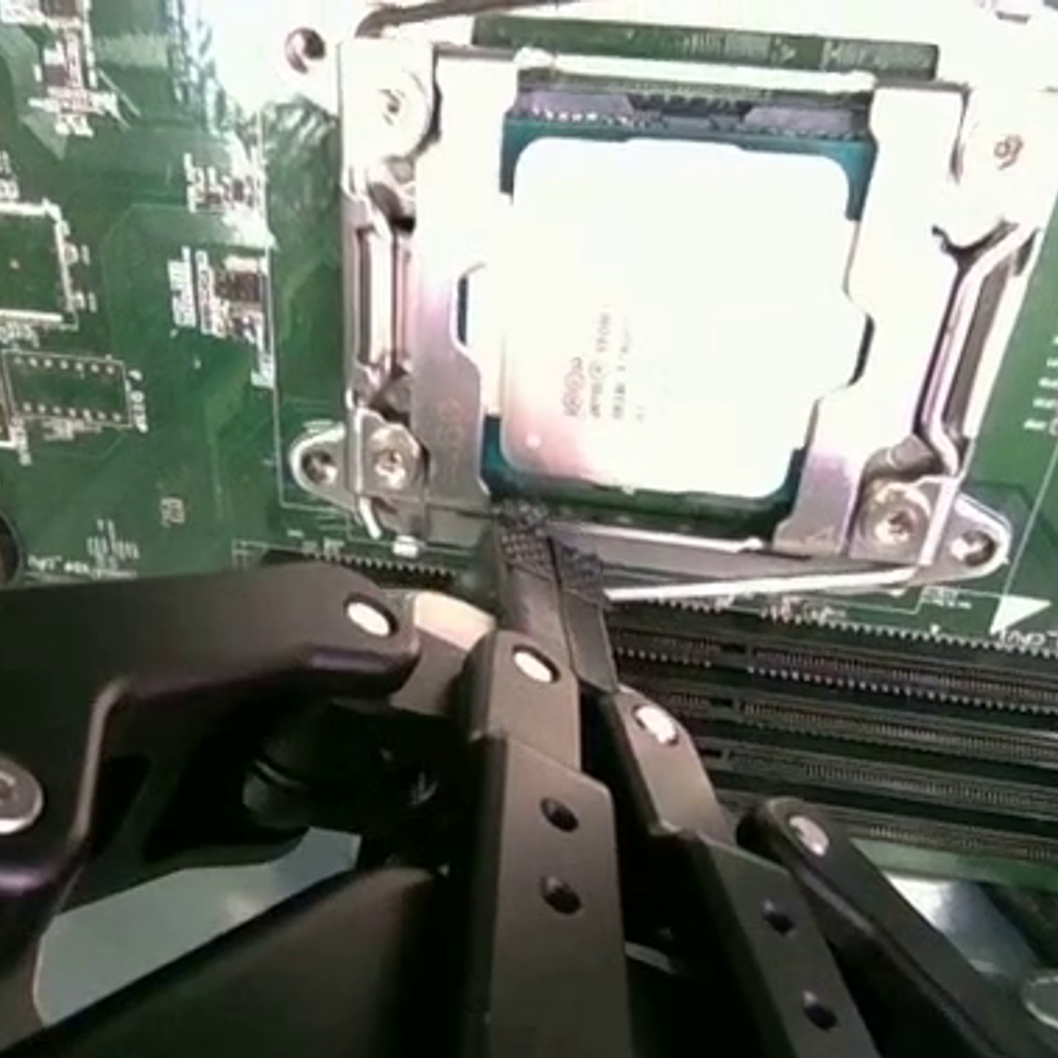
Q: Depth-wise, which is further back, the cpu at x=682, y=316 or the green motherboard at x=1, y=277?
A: the green motherboard
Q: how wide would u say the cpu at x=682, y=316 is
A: around 4.7 cm
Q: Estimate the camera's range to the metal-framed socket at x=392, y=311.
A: around 14.6 cm
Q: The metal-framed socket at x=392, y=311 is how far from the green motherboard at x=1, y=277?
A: around 6.1 cm
